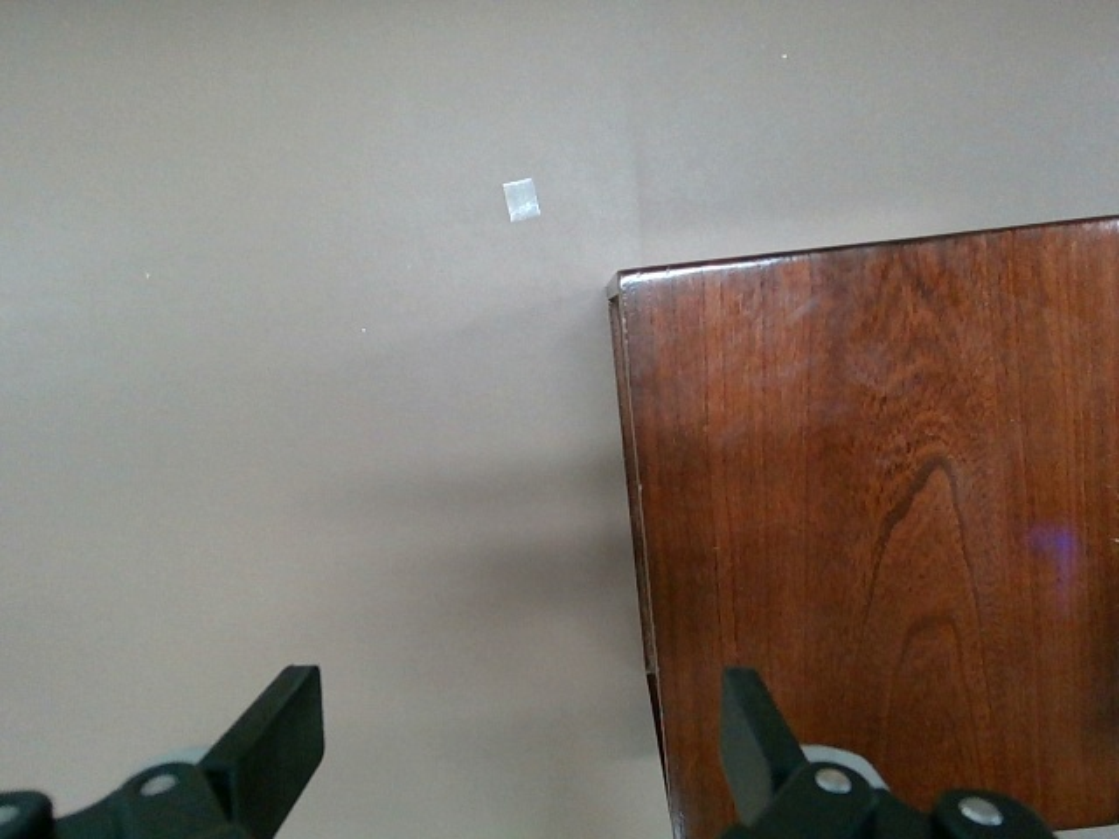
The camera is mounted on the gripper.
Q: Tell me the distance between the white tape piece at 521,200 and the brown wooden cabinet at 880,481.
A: ~34.1 centimetres
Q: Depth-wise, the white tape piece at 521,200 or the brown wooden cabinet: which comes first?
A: The brown wooden cabinet
